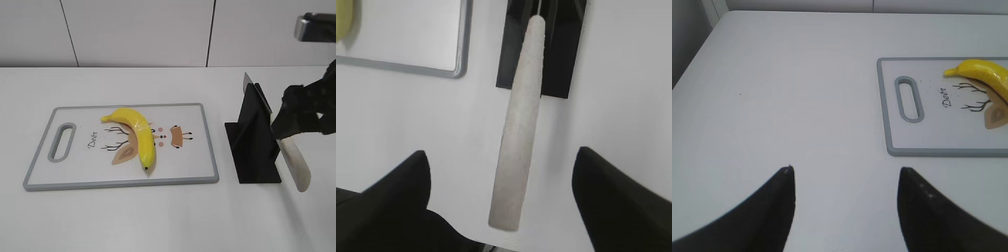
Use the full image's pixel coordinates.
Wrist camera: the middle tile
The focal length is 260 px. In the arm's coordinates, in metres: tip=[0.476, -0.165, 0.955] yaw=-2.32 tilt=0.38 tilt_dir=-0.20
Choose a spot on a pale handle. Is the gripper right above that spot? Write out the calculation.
Pale handle: at (516, 131)
Going straight down, the gripper lands at: (510, 156)
Offset right in the image ≈ 0.003 m
Offset up in the image ≈ 0.015 m
Image right, in the arm's axes = (cos(yaw), sin(yaw)) = (cos(-2.32), sin(-2.32)) = (-0.681, -0.732)
Image up, in the arm's axes = (-sin(yaw), cos(yaw)) = (0.732, -0.681)
Move = offset right × image right + offset up × image up = 0.003 × (-0.681, -0.732) + 0.015 × (0.732, -0.681) = (0.009, -0.012) m
New position = tip + move = (0.476, -0.165) + (0.009, -0.012) = (0.485, -0.177) m
Distance to move = √(0.009² + (-0.012)²) = 0.015 m
Lined up (within 0.02 m)? 0.015 < 0.02, so yes
